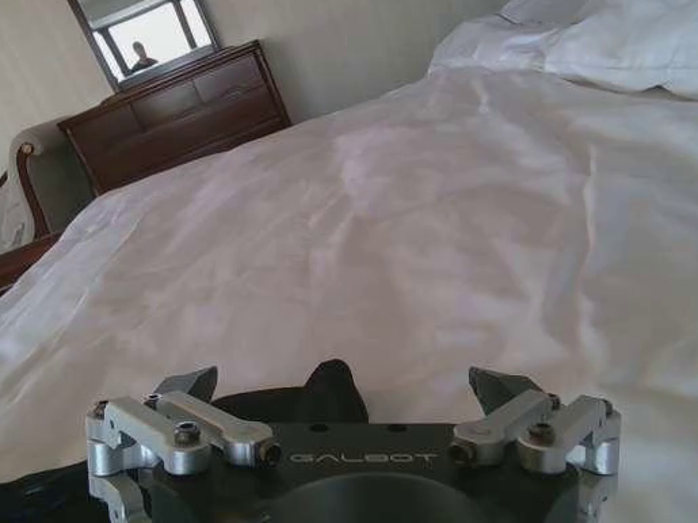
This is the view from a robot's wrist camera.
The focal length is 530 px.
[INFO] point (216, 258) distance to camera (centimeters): 67
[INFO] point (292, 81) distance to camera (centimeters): 327
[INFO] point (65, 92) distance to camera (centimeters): 311
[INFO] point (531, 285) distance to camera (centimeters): 40
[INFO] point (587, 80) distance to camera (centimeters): 81
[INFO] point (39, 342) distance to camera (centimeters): 61
